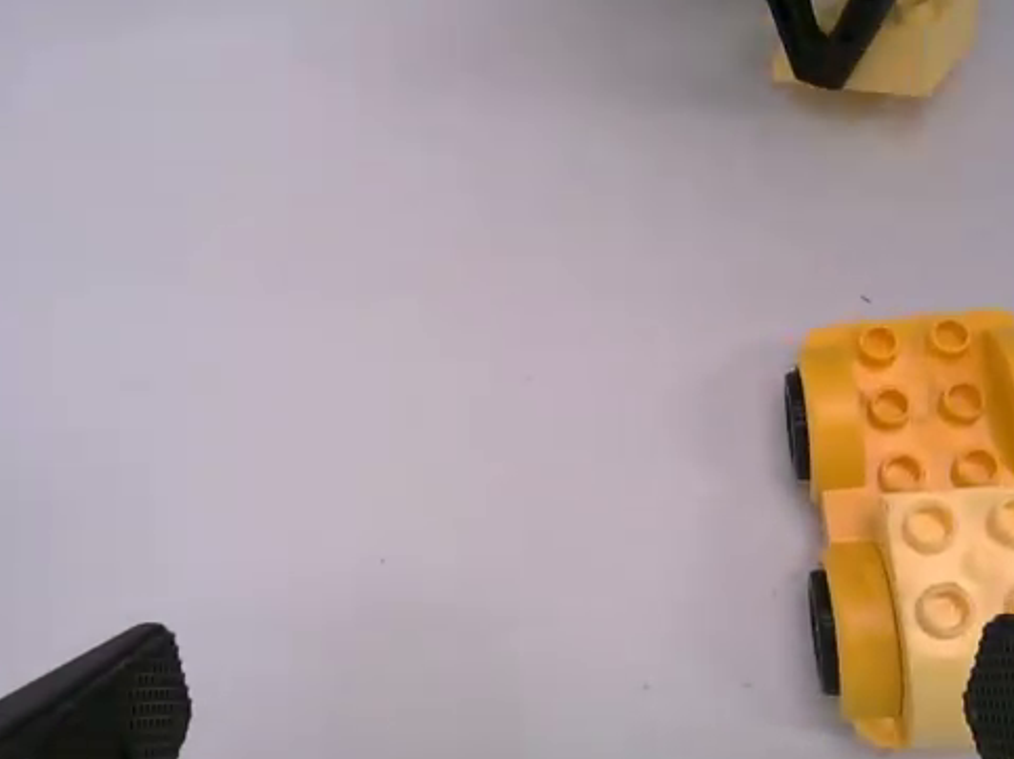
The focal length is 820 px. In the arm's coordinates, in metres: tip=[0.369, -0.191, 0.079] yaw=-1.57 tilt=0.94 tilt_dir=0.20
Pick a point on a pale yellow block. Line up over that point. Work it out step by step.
Pale yellow block: pixel (970, 551)
Spot straight below the gripper: (709, 718)
Offset right in the image ≈ 0.057 m
Offset up in the image ≈ 0.027 m
Image right, in the arm's axes = (cos(yaw), sin(yaw)) = (cos(-1.57), sin(-1.57)) = (0.001, -1.000)
Image up, in the arm's axes = (-sin(yaw), cos(yaw)) = (1.000, 0.001)
Move = offset right * image right + offset up * image up = 0.057 * (0.001, -1.000) + 0.027 * (1.000, 0.001) = (0.027, -0.057) m
New position = tip + move = (0.369, -0.191) + (0.027, -0.057) = (0.396, -0.248) m
Distance to move = sqrt(0.027^2 + (-0.057)^2) = 0.063 m
Lined up already (within 0.02 m)? 0.063 >= 0.02, so no
